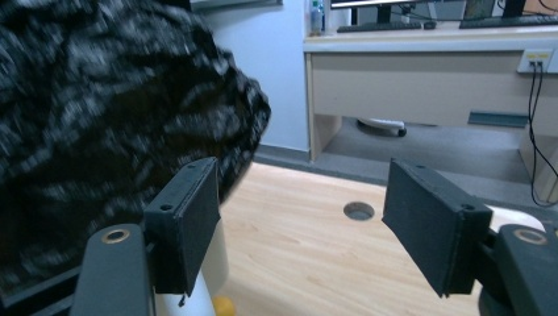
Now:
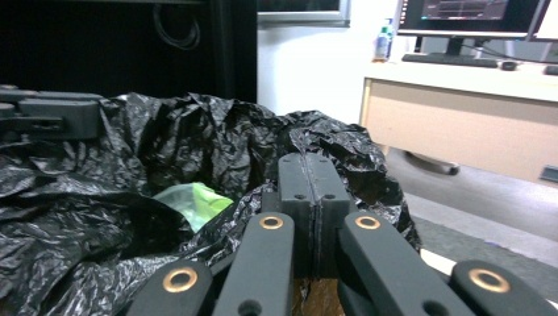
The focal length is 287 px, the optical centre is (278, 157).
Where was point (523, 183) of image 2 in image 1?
[460, 134]
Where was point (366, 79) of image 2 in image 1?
[306, 53]
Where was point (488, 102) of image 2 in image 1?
[416, 59]
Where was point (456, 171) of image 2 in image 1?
[403, 133]
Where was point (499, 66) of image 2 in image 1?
[422, 27]
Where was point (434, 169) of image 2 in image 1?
[385, 133]
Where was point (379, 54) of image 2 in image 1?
[315, 28]
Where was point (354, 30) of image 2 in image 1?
[288, 8]
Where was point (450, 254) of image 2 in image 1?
hidden
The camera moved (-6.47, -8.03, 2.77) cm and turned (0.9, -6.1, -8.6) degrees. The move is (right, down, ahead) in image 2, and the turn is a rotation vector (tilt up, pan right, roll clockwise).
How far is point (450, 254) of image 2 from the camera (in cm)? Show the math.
In image 1: hidden, so can't triangulate
Estimated depth ≈ 124.8 cm
